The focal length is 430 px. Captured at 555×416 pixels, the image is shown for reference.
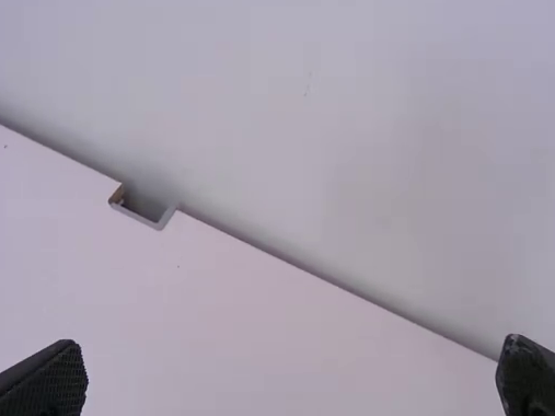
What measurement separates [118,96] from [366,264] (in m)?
0.291

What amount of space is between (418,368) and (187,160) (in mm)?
313

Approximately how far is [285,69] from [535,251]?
0.247 meters

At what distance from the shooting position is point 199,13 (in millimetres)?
302

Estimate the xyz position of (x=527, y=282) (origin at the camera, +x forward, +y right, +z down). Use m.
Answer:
(0.371, 0.220, 0.066)

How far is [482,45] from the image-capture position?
9.59 inches

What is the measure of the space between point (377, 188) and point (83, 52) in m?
0.281

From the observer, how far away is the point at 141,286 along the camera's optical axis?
1.353ft

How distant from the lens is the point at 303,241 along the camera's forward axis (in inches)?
17.79

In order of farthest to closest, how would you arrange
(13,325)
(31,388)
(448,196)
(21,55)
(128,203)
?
(128,203) > (21,55) > (13,325) > (448,196) > (31,388)

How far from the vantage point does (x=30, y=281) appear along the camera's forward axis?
390 mm

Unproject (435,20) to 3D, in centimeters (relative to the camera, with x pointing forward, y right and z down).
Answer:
(24.3, 9.1, -10.8)

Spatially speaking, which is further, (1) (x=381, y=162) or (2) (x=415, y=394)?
(2) (x=415, y=394)

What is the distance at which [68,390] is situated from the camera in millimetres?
90

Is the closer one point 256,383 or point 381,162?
point 381,162

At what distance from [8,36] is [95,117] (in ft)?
0.335

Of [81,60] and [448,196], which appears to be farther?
[81,60]

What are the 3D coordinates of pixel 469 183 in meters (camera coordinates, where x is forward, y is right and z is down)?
(0.319, 0.144, -0.019)

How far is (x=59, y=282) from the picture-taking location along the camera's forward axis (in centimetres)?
39.5

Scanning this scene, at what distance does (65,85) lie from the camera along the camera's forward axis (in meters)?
0.419

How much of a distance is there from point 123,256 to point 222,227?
113 millimetres

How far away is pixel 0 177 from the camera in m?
0.439

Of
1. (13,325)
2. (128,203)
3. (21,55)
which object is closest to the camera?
(13,325)
